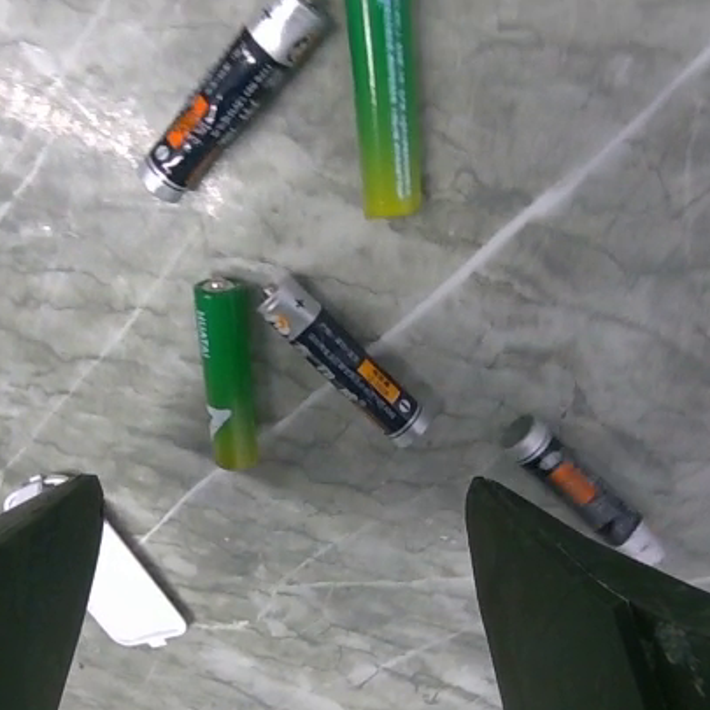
1. Which is closer to the hand's fingertips, the green battery near (220, 298) or the dark battery near (276, 44)?
The green battery
